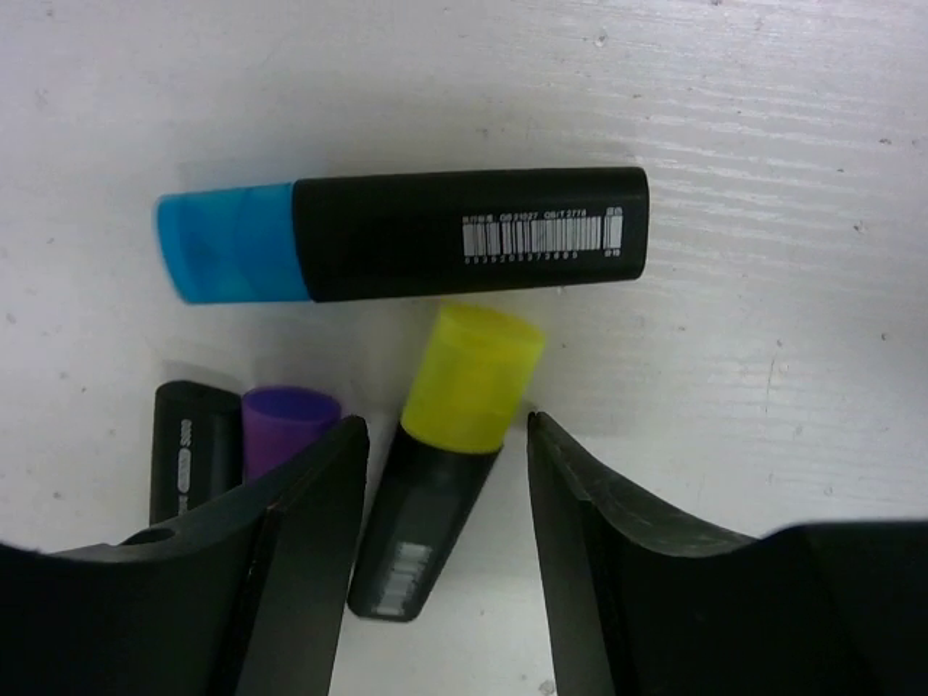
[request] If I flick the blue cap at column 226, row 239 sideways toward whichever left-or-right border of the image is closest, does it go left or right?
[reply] Left.
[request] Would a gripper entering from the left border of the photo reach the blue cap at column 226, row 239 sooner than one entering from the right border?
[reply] Yes.
